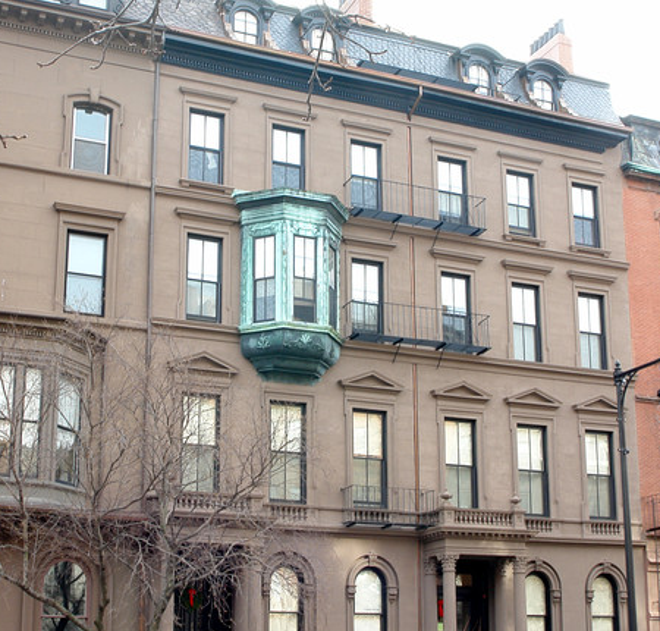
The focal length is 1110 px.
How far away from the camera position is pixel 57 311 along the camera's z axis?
25.9m

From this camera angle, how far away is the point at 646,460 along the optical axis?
32.6 m

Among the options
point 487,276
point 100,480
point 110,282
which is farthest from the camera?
point 487,276

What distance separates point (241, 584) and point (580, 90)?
20.2m

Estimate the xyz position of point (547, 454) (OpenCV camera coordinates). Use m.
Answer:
(6.08, 3.88, 31.12)

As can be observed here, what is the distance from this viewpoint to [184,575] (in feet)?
69.7

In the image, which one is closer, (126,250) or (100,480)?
(100,480)

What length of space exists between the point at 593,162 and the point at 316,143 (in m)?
9.39

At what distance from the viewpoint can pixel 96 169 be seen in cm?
2787

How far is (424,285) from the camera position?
30805 mm

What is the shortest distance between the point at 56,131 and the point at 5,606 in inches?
454

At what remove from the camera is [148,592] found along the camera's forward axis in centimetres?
2345

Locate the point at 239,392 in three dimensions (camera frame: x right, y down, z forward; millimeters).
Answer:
(-2258, 1928, 27566)

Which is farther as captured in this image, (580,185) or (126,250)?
(580,185)

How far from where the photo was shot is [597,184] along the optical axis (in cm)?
3437

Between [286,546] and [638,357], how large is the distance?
13141 millimetres

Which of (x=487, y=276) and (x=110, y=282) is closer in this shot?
(x=110, y=282)

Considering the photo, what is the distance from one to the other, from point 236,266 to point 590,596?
43.1 ft

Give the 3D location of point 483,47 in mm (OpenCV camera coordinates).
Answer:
(4648, -8133, 34148)

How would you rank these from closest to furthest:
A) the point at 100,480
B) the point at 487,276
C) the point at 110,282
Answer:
the point at 100,480
the point at 110,282
the point at 487,276

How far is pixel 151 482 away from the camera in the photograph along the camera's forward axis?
68.0 feet

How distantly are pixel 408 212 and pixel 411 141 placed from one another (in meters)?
2.24

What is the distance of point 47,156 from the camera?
27.1 meters
